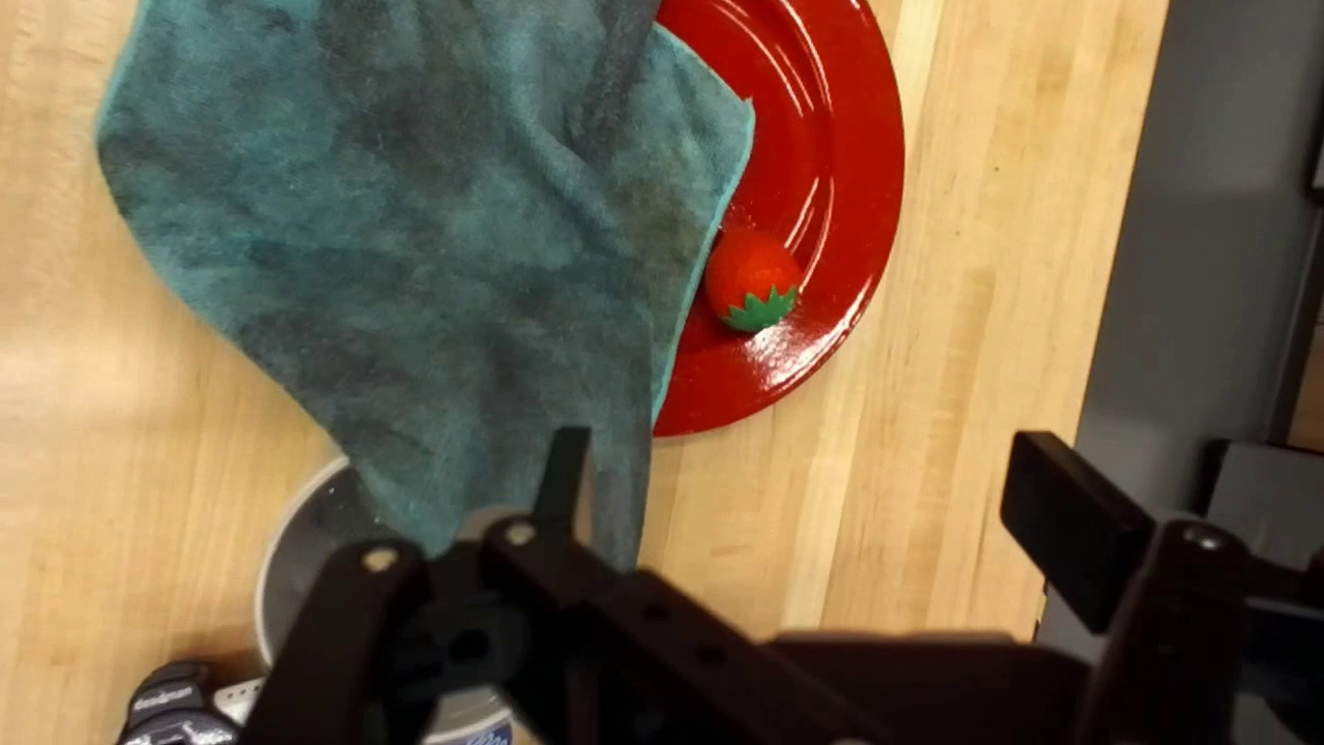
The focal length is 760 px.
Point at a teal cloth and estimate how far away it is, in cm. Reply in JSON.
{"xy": [446, 229], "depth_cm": 29.6}
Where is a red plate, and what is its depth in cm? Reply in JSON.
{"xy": [865, 133], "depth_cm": 37.7}
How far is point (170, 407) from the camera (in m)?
0.298
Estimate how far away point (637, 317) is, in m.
0.304
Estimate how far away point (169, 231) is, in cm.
25.6
